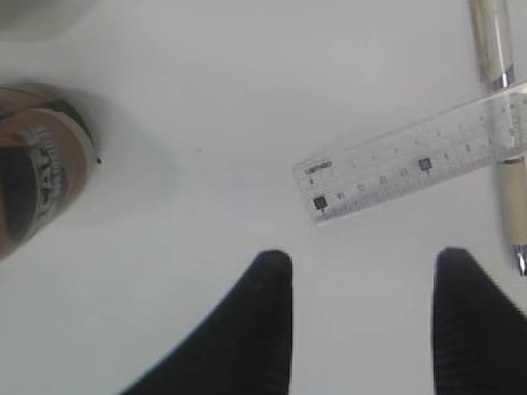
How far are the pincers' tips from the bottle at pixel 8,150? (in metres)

0.137 meters

